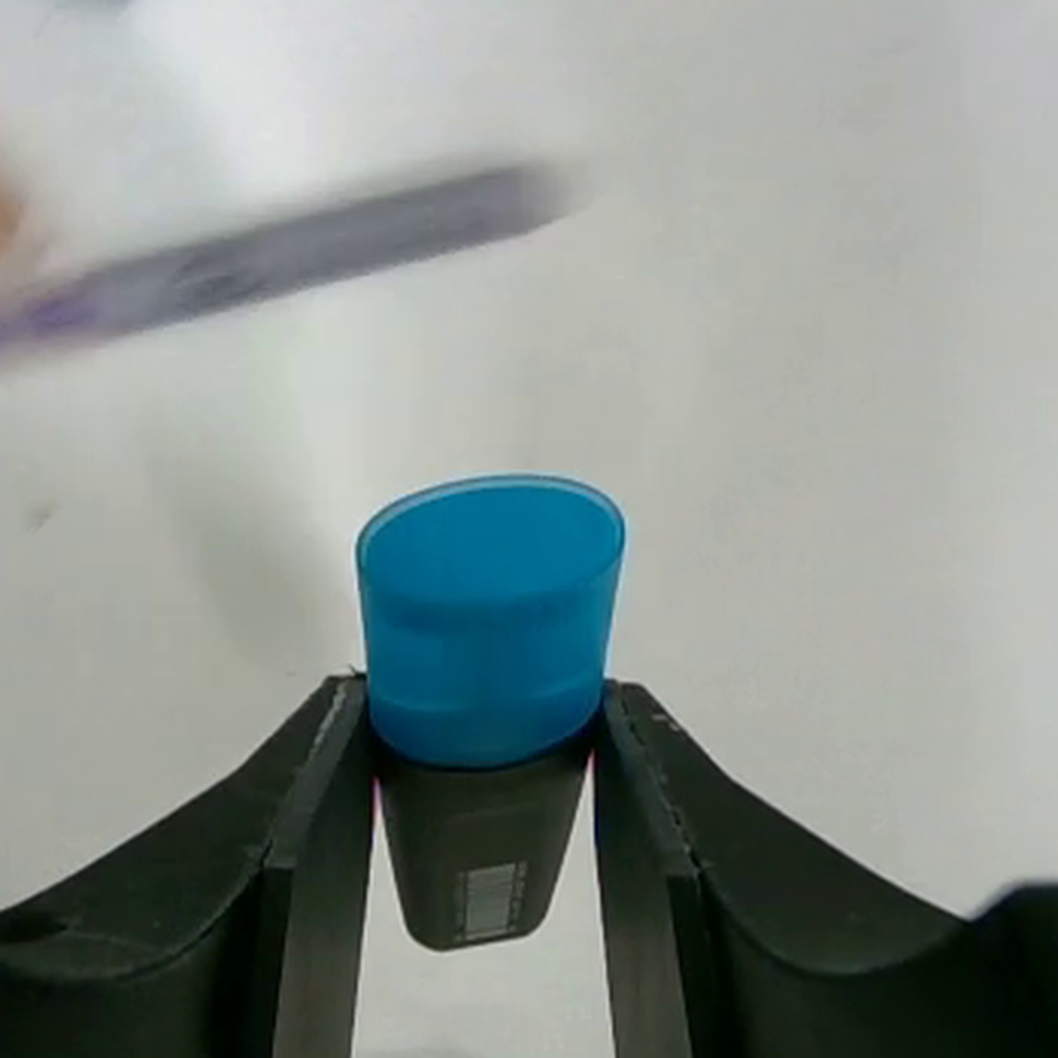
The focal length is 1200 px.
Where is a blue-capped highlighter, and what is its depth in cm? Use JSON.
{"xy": [492, 610], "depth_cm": 11.3}
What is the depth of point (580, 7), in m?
0.194
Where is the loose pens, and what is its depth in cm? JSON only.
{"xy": [219, 271], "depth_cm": 19.0}
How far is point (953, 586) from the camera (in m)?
0.306
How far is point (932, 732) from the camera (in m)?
0.336
